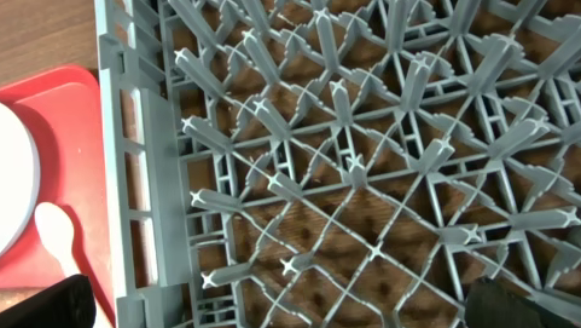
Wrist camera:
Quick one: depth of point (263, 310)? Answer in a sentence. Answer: Point (263, 310) sits about 322 mm away.
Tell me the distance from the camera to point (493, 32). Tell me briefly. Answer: 325 mm, roughly.
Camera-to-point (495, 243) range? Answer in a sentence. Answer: It's 288 mm away.
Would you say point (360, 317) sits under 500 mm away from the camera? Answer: Yes.
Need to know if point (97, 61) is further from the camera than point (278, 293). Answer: Yes.
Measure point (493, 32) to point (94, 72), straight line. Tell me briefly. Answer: Estimated: 380 mm.
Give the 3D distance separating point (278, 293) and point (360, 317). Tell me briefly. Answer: Estimated: 67 mm.
